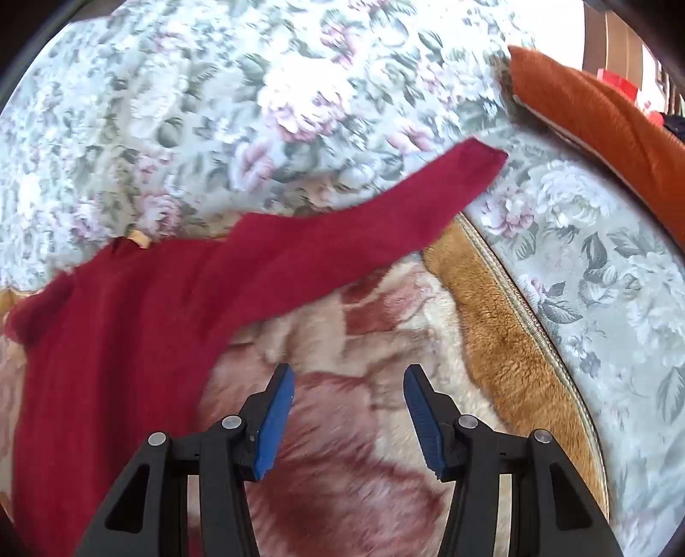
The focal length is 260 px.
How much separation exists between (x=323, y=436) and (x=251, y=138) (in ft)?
1.067

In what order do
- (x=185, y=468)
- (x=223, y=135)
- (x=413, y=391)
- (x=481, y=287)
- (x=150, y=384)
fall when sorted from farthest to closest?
1. (x=223, y=135)
2. (x=481, y=287)
3. (x=150, y=384)
4. (x=413, y=391)
5. (x=185, y=468)

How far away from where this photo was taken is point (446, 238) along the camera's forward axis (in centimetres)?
24.2

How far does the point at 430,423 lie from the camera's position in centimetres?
7.9

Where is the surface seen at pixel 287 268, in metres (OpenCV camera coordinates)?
(-0.050, -0.031, 0.226)

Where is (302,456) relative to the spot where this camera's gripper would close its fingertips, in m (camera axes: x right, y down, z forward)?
(-0.027, 0.055, 0.011)

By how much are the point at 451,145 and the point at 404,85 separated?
10.4 cm

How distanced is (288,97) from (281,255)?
21.5cm

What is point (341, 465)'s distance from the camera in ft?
0.439

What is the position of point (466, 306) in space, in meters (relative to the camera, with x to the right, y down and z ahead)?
(0.102, 0.002, 0.205)

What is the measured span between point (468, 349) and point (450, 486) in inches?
4.04

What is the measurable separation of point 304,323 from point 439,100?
33.1cm

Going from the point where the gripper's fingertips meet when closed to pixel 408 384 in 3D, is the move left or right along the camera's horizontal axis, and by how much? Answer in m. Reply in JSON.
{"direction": "right", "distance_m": 0.027}

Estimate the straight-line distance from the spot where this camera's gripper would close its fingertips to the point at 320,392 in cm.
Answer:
4.9

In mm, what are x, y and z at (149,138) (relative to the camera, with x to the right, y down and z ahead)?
(-268, -227, 232)

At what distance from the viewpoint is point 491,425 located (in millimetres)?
142

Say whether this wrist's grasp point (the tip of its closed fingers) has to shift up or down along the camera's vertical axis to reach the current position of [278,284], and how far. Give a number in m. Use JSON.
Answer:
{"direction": "up", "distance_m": 0.053}

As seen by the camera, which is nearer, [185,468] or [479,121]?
[185,468]

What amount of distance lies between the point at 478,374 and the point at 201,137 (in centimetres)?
39.4

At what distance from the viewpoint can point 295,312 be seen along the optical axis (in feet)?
0.709

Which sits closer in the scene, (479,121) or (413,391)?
(413,391)

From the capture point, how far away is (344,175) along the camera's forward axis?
30.3cm

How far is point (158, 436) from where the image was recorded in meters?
0.062

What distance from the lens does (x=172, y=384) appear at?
157 mm

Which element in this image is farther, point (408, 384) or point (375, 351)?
point (375, 351)

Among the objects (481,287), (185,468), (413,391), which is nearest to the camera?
(185,468)

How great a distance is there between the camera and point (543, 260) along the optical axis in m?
0.177
